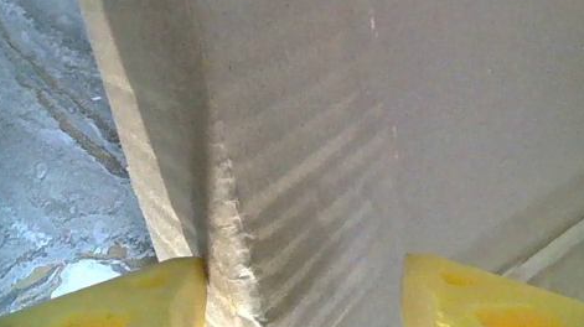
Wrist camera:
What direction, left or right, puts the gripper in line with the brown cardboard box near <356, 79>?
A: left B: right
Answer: B: right
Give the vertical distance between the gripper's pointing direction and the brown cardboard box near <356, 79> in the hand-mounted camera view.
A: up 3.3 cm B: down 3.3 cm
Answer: A: up 3.3 cm
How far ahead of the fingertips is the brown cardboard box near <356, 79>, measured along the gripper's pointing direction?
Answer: 2.2 cm
